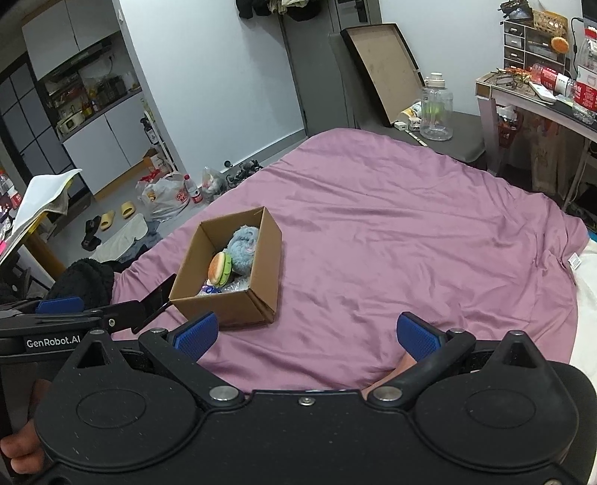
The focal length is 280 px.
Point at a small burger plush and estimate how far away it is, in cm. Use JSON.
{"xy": [220, 266], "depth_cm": 43.4}
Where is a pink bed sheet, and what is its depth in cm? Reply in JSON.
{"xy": [388, 228], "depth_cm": 52.2}
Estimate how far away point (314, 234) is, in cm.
55.5
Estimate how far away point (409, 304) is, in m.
0.40
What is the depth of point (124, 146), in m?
2.06
